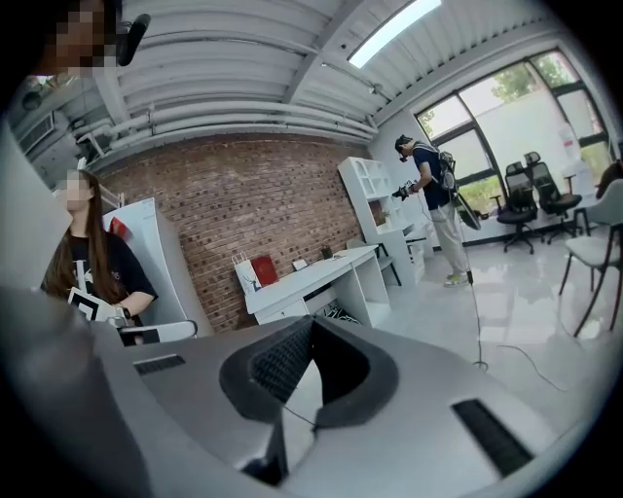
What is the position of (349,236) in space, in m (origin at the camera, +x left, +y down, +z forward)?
(-0.529, -0.127, 1.987)

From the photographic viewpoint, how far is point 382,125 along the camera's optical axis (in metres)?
2.245

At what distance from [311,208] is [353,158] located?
0.992 metres

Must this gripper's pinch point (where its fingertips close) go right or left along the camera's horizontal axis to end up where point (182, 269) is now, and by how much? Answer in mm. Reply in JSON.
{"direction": "left", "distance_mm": 911}

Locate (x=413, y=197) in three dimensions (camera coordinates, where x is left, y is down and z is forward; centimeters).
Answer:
(-171.9, -81.5, 213.8)

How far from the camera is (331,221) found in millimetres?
1872

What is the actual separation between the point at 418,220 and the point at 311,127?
224.1 cm

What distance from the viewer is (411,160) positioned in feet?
6.860

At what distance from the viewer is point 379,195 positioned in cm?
202.3

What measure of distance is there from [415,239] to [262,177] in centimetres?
185.3

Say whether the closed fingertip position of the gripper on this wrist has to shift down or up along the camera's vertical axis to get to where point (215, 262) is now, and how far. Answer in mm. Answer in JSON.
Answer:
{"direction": "down", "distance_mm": 91}

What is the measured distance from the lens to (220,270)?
1183mm

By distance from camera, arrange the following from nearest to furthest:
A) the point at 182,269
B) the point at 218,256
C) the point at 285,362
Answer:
the point at 285,362 → the point at 182,269 → the point at 218,256

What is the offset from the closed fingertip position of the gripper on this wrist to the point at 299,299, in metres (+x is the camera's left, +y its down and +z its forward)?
(0.072, 0.294, 0.820)

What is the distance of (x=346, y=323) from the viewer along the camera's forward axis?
94 mm

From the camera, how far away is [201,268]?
1.107 m

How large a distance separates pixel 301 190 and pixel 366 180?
95.2 cm

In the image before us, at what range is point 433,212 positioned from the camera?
3.894 feet

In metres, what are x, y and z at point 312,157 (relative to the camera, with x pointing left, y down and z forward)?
(-0.020, -1.258, 1.896)

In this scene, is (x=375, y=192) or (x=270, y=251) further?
(x=375, y=192)

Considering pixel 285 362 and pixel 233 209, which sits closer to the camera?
pixel 285 362

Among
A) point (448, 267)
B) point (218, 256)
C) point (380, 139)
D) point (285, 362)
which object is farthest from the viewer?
point (380, 139)

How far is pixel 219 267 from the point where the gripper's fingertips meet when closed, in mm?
1359

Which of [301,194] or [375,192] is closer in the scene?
[301,194]

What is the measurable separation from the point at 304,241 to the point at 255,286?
716mm

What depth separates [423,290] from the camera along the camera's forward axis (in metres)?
1.419

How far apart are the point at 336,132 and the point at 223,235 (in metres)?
2.272
